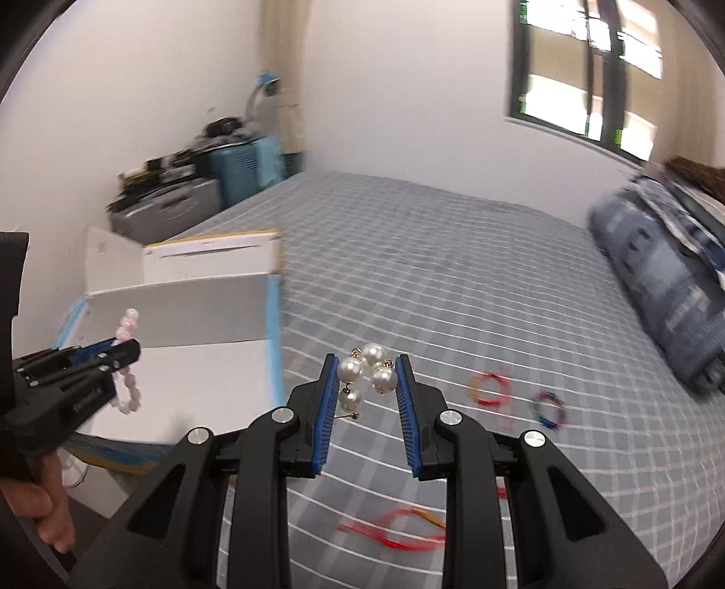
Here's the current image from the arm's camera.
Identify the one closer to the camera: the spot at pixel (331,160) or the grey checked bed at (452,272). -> Looks like the grey checked bed at (452,272).
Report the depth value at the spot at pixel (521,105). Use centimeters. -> I'd estimate 82.9 cm.
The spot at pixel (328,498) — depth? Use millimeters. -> Its depth is about 231 mm.
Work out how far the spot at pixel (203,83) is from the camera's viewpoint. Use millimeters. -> About 816 mm.
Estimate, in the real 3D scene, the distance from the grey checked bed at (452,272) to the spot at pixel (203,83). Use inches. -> I'd say 52.2 in.
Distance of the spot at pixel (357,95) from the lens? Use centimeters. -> The depth is 105.1 cm.
